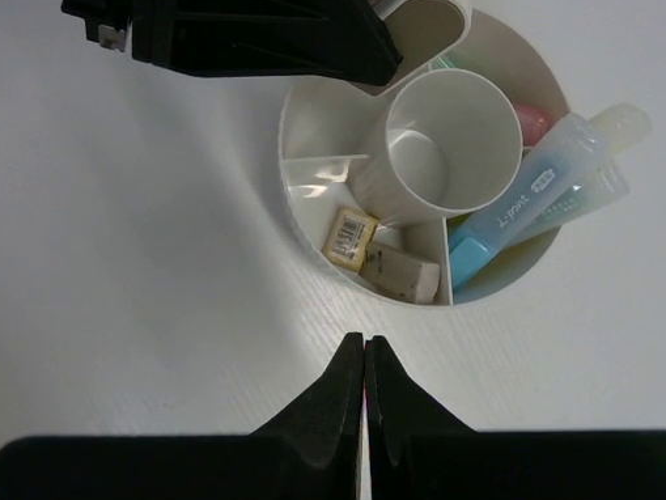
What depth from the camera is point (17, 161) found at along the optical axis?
0.310 meters

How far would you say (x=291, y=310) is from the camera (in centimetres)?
32.3

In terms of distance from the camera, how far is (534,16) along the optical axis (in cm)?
35.0

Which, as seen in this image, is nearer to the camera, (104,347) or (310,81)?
(310,81)

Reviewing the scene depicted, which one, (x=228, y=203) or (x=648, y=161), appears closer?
(x=228, y=203)

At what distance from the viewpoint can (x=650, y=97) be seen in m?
0.358

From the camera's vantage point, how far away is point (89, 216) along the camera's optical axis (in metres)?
0.313

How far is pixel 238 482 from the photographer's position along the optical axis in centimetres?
3.2

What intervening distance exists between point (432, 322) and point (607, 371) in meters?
0.135

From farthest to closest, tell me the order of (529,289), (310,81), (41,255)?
(529,289) → (41,255) → (310,81)

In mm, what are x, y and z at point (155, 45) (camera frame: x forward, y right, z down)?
(154, -51, -59)

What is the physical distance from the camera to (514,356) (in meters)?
0.338

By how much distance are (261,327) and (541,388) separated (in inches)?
7.62

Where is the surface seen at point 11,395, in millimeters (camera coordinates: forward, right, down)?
(303, -184, 84)

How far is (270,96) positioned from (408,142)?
96 mm

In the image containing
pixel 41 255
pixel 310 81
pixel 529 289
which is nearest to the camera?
pixel 310 81

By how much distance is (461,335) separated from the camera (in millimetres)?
334

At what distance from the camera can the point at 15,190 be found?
30.9cm

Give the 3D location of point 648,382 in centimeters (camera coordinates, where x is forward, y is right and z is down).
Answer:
(34.9, 22.8, 9.6)

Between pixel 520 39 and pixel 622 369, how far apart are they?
24.1cm

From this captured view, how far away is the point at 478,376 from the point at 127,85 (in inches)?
11.20

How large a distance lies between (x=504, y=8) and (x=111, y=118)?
0.864 feet

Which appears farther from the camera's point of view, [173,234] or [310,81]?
[173,234]
